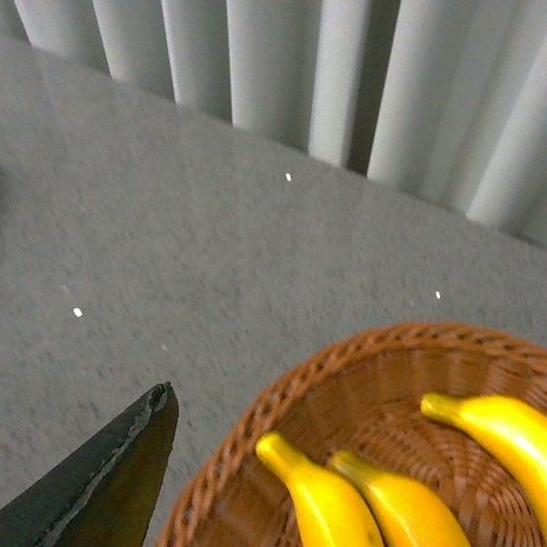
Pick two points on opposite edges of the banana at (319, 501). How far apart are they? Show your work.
True span ≈ 3.2 cm
Endpoints: (296, 513), (352, 486)
Span in the image = √((352 − 296)² + (513 − 486)²) = 62 px
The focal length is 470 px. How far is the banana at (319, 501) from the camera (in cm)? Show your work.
Depth = focal length × true span / span in the image = 470 × 3.2 / 62 = 24.3 cm
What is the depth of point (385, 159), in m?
0.484
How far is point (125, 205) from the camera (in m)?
0.440
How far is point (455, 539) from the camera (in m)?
0.238
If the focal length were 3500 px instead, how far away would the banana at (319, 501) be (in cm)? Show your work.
Depth = focal length × true span / span in the image = 3500 × 3.2 / 62 = 180.6 cm
